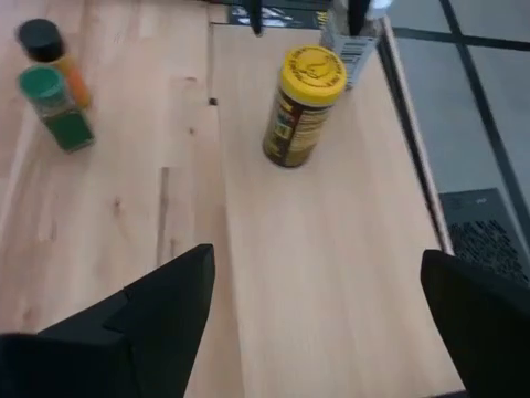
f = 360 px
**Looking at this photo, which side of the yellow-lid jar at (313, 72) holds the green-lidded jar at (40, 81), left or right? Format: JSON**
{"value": "left"}

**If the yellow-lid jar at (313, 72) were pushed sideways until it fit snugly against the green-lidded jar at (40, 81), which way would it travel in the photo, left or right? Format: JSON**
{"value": "left"}

